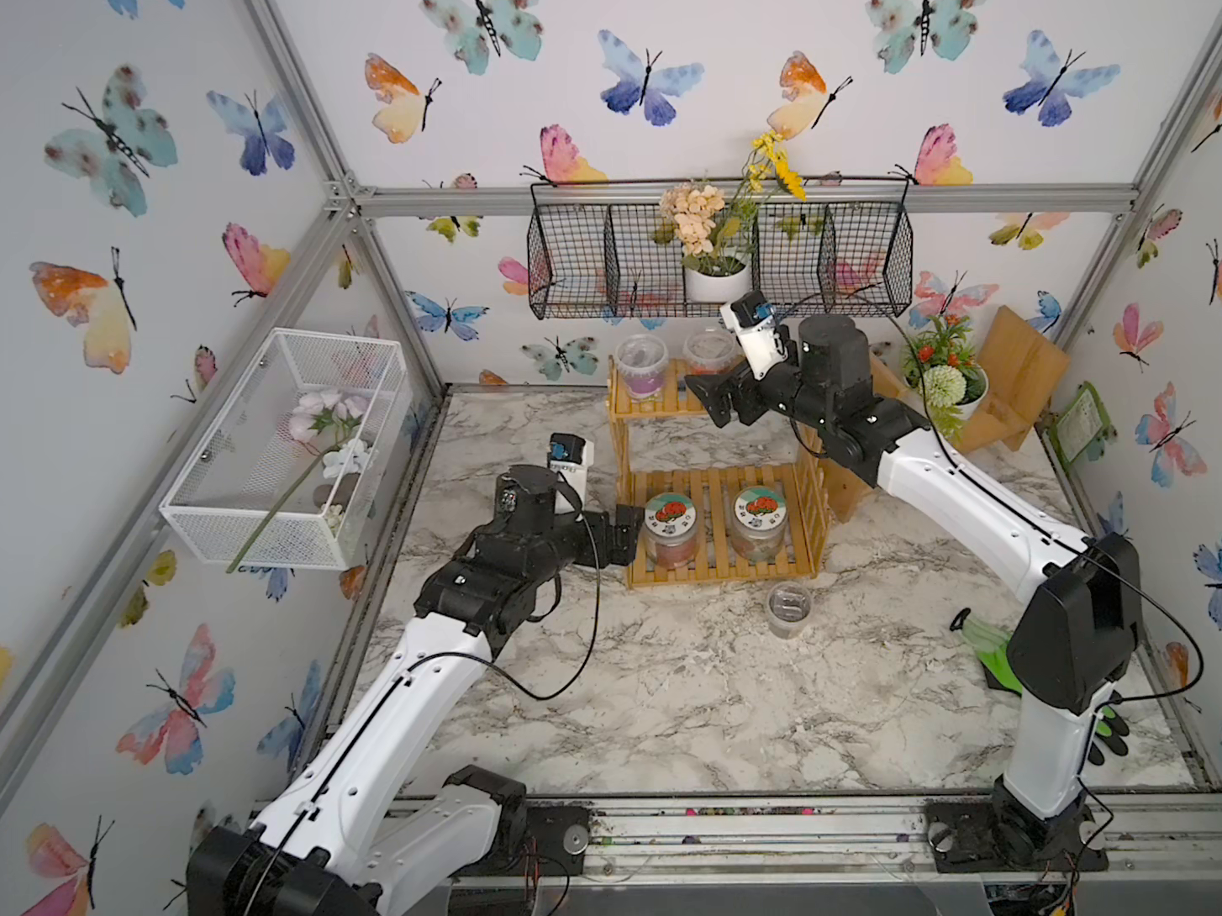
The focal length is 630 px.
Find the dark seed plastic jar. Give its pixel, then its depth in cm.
(789, 604), 88.8 cm
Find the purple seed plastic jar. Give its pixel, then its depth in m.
(642, 359), 0.799 m
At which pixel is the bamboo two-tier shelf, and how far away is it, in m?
(755, 522), 0.918 m
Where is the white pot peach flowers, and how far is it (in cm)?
(715, 234), 87.8 cm
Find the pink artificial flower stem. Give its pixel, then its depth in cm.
(327, 419), 75.9 cm
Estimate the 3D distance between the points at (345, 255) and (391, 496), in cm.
41.3
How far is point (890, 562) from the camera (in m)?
1.00
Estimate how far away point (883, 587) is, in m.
0.97
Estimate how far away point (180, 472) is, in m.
0.61
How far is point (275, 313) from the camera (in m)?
0.77
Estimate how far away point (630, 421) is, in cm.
118.3
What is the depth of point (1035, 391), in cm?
104.4
